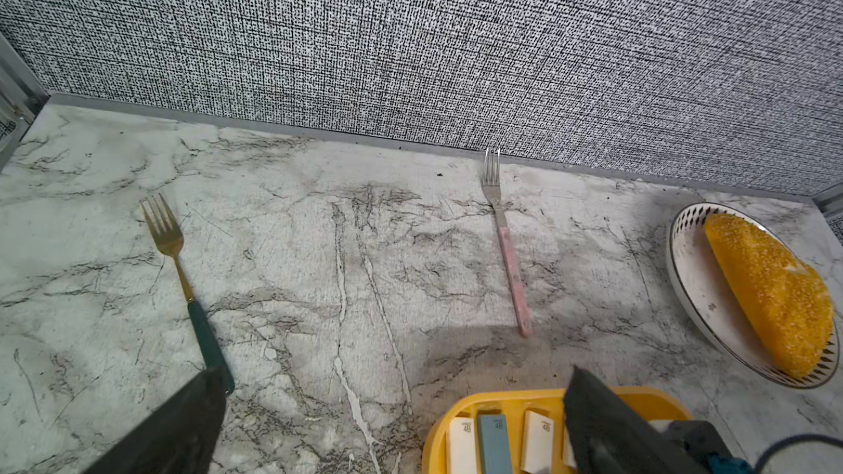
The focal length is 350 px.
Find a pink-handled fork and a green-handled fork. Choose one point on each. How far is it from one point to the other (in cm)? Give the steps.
Pink-handled fork: at (511, 269), depth: about 39.0 cm
Green-handled fork: at (200, 329), depth: about 30.4 cm
Gap across the image: about 30.3 cm
Depth gap = 39.0 - 30.4 = 8.6 cm
Distance = sqrt(gap across the image^2 + depth gap^2) = sqrt(30.3^2 + 8.6^2) = 31.5 cm
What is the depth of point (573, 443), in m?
0.073
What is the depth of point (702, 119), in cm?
45.9
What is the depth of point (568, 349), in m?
0.364
